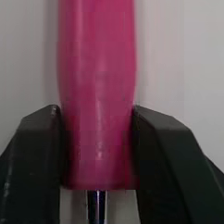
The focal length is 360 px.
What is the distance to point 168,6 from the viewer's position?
11.5 cm

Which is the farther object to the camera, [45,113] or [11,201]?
[45,113]

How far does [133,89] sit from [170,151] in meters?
0.029

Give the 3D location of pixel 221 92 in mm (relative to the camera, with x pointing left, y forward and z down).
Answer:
(-32, 112, -6)

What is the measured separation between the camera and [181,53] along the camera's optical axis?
11.2 centimetres

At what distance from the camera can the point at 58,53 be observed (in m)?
0.100

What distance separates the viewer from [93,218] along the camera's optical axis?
0.090 m

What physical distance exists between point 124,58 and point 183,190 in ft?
0.136

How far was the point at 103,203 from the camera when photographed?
9.2 centimetres

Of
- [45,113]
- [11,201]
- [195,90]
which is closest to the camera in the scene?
[11,201]

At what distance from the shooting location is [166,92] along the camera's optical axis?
0.355ft

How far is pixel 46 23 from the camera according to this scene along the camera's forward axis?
0.106 metres

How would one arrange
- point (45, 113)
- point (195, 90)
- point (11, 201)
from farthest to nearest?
point (195, 90) → point (45, 113) → point (11, 201)

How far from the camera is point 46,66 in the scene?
0.103 metres

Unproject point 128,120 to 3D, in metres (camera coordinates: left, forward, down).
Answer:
(-0.004, 0.094, 0.002)

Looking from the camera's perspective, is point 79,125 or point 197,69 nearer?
point 79,125

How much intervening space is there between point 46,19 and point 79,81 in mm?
26

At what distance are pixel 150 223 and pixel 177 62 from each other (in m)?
0.050

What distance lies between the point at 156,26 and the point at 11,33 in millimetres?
44

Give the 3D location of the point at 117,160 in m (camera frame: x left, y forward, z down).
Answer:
(-0.001, 0.090, 0.012)

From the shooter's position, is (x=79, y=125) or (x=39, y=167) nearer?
(x=39, y=167)

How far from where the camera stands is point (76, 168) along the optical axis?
0.292ft

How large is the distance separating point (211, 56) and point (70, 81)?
0.151ft
